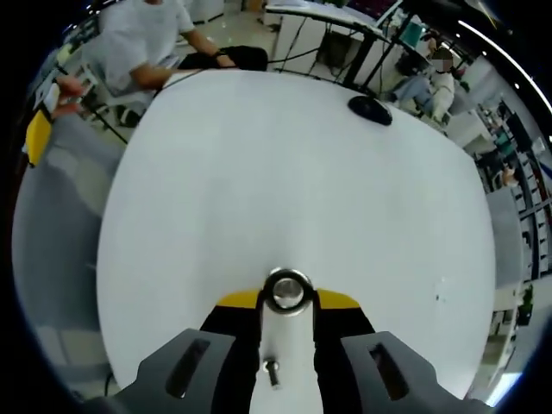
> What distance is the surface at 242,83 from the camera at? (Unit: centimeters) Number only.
30.0
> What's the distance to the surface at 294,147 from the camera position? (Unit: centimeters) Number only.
26.4
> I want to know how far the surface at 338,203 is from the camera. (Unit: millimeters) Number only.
247
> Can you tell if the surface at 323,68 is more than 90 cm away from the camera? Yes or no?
yes
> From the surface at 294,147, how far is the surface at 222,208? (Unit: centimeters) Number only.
13.8
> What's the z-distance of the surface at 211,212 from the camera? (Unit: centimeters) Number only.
21.3
